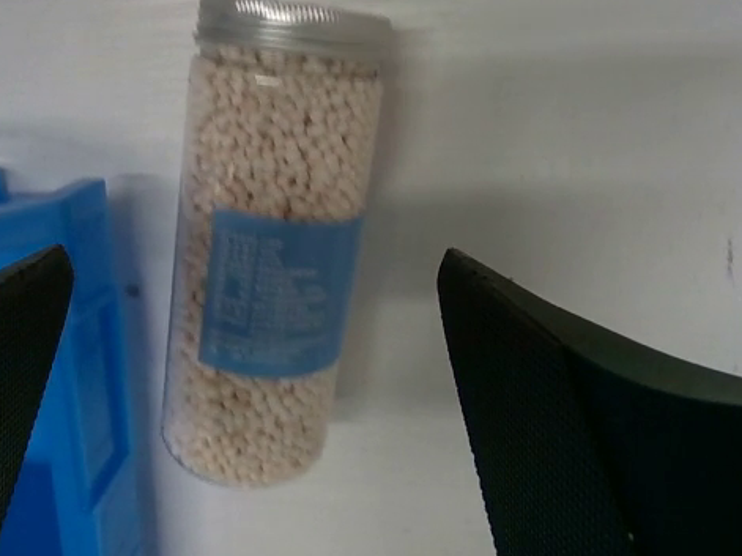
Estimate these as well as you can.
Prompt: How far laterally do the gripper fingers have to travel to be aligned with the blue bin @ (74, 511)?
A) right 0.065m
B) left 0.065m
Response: B

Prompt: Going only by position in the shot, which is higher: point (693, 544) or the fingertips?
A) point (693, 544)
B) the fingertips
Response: B

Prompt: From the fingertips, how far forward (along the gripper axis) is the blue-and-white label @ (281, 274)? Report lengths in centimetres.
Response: 0.9cm

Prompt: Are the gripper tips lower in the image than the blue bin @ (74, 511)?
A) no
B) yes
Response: A

